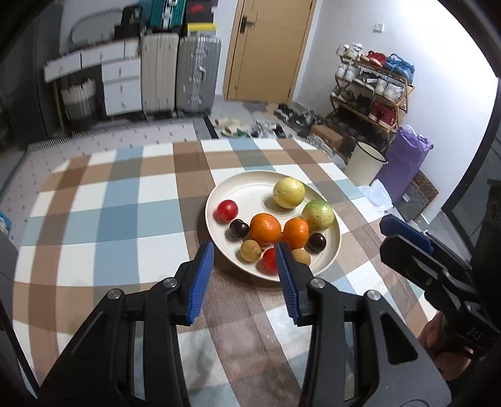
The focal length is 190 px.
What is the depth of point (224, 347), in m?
0.15
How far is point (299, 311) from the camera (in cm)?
6.4
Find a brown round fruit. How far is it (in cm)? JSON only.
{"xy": [300, 255], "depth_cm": 21.4}
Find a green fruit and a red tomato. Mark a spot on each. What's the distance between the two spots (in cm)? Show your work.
Green fruit: pixel (317, 212), depth ≈ 24.9 cm
Red tomato: pixel (227, 211), depth ≈ 25.0 cm
Difference in the image plane ≈ 12.1 cm
Depth difference = 25.0 - 24.9 = 0.1 cm
Total distance = √(difference in the image plane² + depth difference²) = √(12.1² + 0.1²) = 12.1 cm
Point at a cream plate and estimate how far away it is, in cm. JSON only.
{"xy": [251, 188], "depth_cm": 31.5}
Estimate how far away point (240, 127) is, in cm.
143.2
